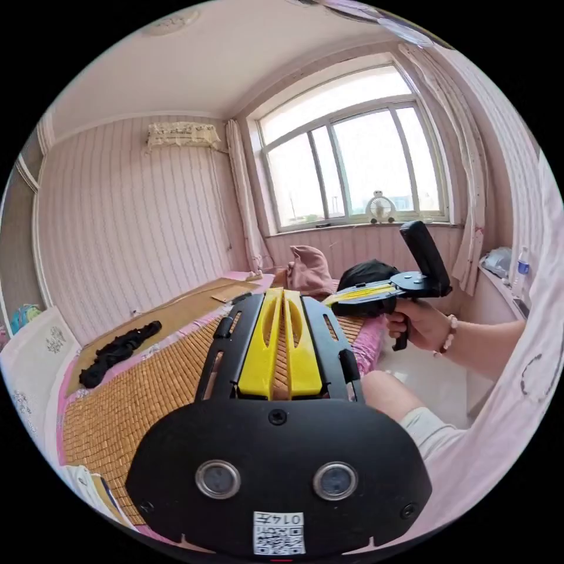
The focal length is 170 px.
3D distance between the point at (201, 275) and the point at (198, 262)	0.18 meters
straight-line distance the point at (258, 245) to the point at (299, 140)	1.67 meters
Euclidean the point at (234, 181)–the point at (204, 208)	0.71 meters
the point at (234, 181) observed depth	2.24 meters
further back: the point at (204, 208) or the point at (207, 425)	the point at (204, 208)
